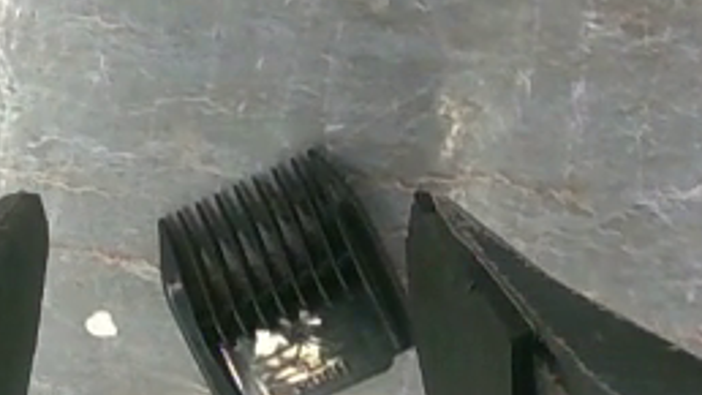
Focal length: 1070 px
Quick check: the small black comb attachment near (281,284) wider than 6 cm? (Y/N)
N.

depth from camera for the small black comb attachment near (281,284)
0.235 m.

